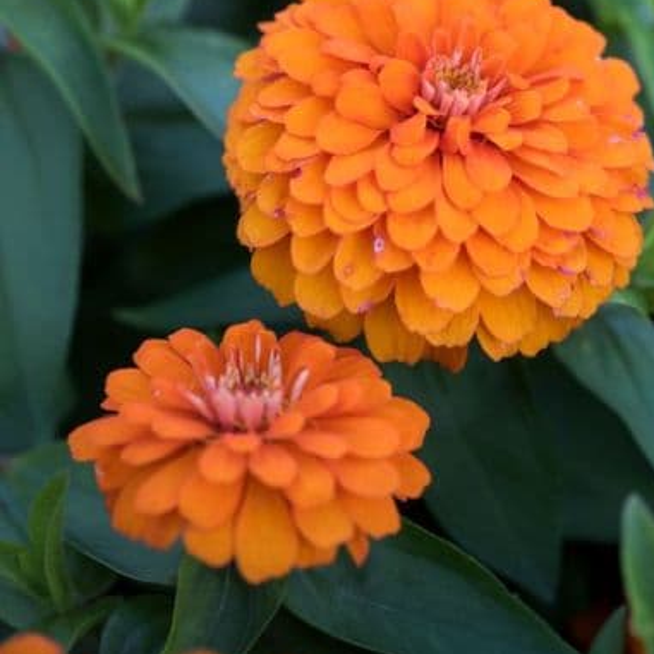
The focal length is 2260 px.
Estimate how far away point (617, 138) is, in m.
0.40
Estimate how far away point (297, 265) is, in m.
0.38
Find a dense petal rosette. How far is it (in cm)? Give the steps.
Pixel: (436, 160)
Edge pixels: (241, 74), (639, 249)
Apparent size = sqrt((639 - 241)**2 + (249 - 74)**2) = 435 px
Real size ~ 7.5 cm
Distance = focal length * real size / apparent size = 2260 * 7.5 / 435 = 39.0 cm
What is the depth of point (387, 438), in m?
0.36
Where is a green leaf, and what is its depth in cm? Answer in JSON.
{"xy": [428, 610], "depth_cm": 39.1}
